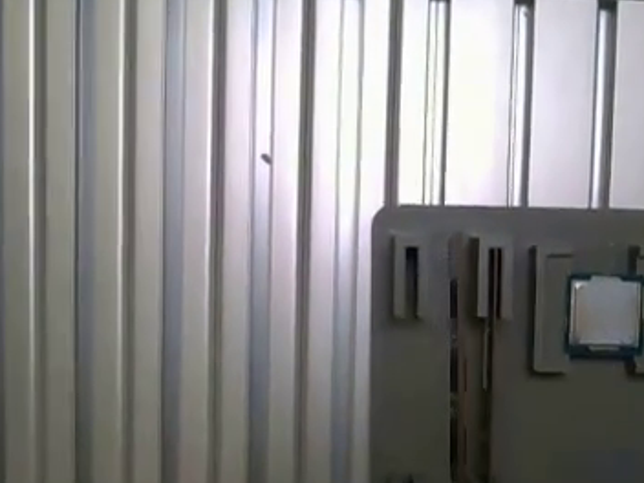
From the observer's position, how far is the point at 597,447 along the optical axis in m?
0.315

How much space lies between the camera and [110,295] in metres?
0.337

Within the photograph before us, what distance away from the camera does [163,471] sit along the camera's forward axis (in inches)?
13.12

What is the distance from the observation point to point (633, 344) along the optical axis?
0.306 meters

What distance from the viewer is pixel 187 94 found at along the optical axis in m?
0.338

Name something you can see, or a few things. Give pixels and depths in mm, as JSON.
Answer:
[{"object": "grey fixture plate", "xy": [549, 469], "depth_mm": 316}, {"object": "small square silver chip", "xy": [604, 313], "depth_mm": 306}]

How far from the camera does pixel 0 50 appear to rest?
1.127 feet

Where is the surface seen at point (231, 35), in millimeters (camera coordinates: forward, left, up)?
(338, 39, 91)

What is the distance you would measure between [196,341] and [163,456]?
0.056 meters

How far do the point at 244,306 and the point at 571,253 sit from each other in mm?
149

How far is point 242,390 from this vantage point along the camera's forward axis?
0.332 meters

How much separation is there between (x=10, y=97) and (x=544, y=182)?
0.793 ft

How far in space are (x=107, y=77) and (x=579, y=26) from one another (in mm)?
214

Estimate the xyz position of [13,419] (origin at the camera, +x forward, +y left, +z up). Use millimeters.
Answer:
(338, 140, -82)

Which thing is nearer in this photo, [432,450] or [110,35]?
[432,450]

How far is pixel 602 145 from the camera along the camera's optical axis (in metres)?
0.327

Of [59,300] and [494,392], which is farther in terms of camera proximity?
[59,300]
